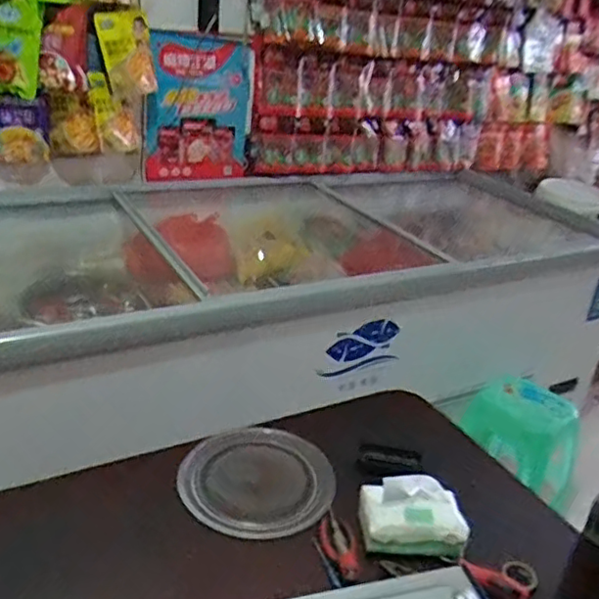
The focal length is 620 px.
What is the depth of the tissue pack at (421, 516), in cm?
90.0
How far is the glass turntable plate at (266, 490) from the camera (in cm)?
100.7
